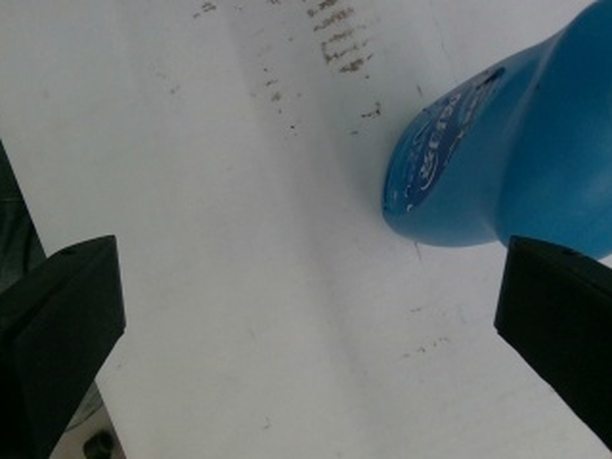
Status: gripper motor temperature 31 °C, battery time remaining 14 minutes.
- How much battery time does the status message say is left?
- 14 minutes
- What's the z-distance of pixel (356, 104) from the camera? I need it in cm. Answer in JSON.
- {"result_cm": 28.0}
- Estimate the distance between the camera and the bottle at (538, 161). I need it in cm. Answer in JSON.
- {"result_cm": 12.9}
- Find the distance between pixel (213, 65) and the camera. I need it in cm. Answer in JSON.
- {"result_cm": 27.1}
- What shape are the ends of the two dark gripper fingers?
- Blocky, with flat faces
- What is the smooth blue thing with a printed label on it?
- It is a blue plastic bottle.
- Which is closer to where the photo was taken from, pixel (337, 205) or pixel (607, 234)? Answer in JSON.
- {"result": "pixel (607, 234)"}
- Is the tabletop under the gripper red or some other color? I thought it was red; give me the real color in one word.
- White
